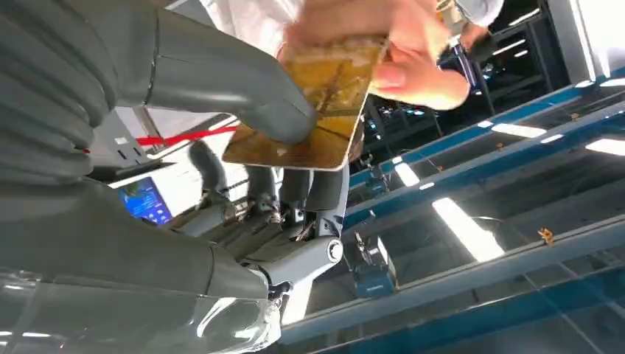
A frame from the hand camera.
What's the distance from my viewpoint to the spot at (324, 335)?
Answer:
253.8 cm
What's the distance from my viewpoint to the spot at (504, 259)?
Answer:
218.9 cm
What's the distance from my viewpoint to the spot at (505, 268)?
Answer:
219.6 cm
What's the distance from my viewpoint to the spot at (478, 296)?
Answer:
222.6 cm
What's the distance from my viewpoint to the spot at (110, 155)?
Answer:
129.2 cm
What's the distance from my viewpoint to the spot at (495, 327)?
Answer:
203.8 cm
